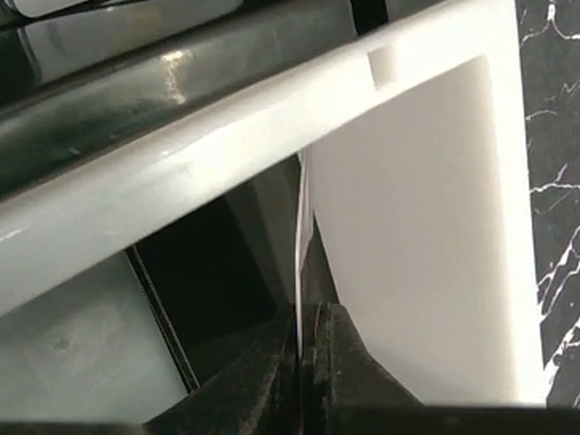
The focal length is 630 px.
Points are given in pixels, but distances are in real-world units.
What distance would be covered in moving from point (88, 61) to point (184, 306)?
104mm

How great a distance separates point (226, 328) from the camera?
0.598 ft

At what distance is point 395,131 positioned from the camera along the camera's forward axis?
138mm

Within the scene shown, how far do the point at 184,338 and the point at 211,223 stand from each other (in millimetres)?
33

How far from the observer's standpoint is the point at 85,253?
7.8cm

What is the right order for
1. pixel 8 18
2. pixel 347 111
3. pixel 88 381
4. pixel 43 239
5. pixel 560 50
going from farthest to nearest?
1. pixel 560 50
2. pixel 88 381
3. pixel 8 18
4. pixel 347 111
5. pixel 43 239

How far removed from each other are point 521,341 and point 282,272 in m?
0.07

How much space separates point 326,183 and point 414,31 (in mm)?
73

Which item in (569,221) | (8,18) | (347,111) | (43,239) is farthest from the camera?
(569,221)

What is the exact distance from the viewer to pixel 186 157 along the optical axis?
83 mm

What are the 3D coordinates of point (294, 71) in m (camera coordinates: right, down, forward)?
(0.001, -0.021, 0.091)

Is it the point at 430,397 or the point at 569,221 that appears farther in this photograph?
the point at 569,221

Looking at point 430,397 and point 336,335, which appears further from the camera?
point 430,397

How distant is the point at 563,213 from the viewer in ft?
0.97

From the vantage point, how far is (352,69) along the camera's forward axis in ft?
0.31

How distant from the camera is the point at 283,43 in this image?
0.09 m

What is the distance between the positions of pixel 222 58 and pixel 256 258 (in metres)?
0.10

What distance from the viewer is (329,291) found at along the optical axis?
0.20 m

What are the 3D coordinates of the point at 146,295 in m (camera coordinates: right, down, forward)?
(-0.037, 0.020, 0.168)

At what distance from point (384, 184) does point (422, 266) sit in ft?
0.07

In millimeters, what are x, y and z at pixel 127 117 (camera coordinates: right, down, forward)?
(-20, -12, 78)

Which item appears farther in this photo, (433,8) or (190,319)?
(190,319)

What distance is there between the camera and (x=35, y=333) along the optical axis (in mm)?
155
